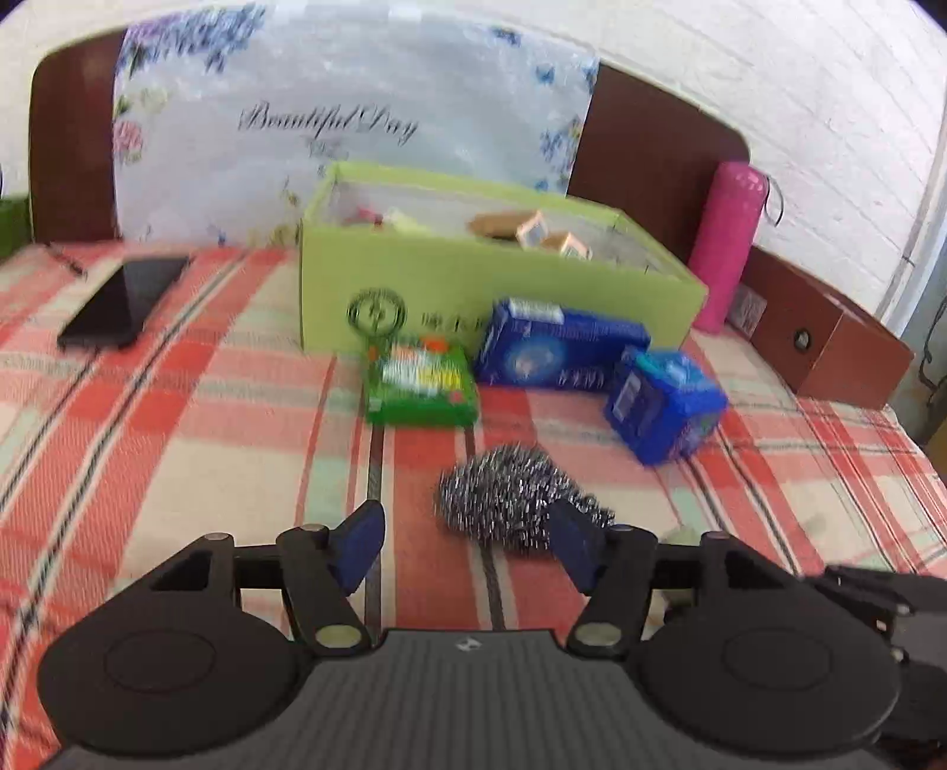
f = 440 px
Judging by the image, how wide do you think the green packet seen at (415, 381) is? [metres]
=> 0.061 metres
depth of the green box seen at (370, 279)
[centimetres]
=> 24.0 centimetres
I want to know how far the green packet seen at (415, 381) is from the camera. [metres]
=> 0.241 metres
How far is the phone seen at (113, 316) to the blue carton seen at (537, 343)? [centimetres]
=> 30.2 centimetres
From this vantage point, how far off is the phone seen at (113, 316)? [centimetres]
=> 24.0 centimetres
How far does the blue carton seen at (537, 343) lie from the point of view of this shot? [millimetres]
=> 262 millimetres
